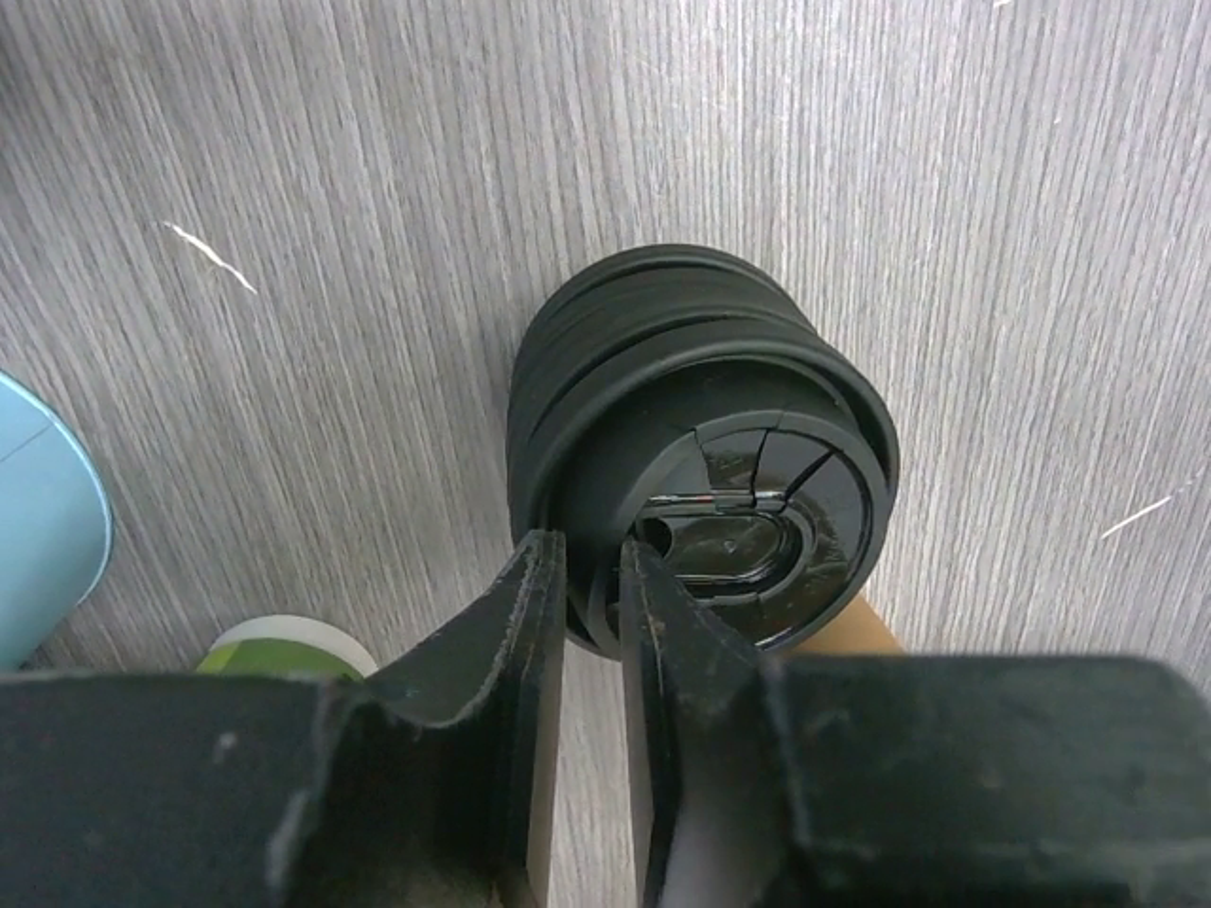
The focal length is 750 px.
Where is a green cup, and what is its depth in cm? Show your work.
Location: (275, 644)
Edges: (215, 643), (364, 648)
Size in pixels = sqrt((364 - 215)**2 + (648 - 643)**2) = 149 px
Physical size ~ 4.6 cm
Distance from the camera = focal length * physical size / size in pixels = 750 * 4.6 / 149 = 23.2 cm
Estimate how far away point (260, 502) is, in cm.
22.6
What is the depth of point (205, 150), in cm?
17.9
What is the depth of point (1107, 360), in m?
0.219
